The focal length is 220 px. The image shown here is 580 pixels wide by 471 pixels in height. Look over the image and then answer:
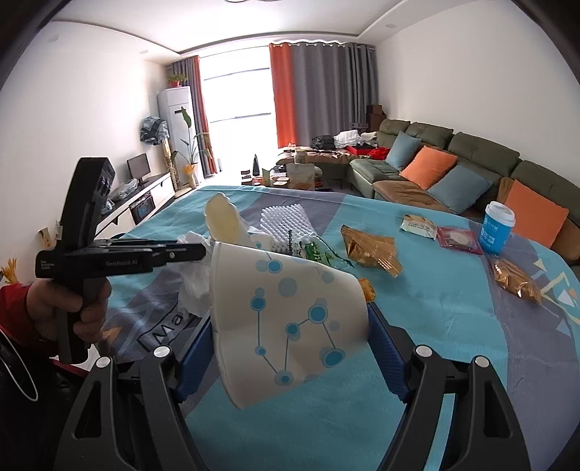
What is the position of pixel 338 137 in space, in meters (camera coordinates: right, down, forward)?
(0.662, -1.631, 2.807)

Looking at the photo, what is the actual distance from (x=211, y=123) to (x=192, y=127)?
535mm

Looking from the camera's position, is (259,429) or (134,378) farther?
(259,429)

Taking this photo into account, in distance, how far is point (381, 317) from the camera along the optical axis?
9.6cm

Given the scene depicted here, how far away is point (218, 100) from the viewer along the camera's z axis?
312.9 cm

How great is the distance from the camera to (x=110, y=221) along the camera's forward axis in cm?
153.3

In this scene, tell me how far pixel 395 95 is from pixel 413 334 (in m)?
3.538

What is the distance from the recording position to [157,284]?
0.247 m

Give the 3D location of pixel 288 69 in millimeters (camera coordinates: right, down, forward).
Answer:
(-51, -2988, 2722)

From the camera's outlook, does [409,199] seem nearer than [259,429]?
No

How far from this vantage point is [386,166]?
6.562ft

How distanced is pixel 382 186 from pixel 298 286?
1.596 m

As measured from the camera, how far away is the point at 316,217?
371 mm

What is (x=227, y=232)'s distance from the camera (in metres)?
0.209

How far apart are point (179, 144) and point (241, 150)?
46.19 inches

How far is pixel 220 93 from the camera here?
120.09 inches

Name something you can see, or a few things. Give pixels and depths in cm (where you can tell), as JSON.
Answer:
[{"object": "gold snack bag", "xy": [370, 250], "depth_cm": 24.7}, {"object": "red sleeve", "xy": [16, 308]}, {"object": "pink packet", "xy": [459, 239], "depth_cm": 29.3}, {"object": "white packet", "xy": [419, 226], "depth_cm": 32.3}, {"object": "green wrapper", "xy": [315, 250], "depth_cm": 26.8}, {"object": "white lid", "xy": [501, 211]}]

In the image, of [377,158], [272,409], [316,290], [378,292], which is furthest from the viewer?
[377,158]
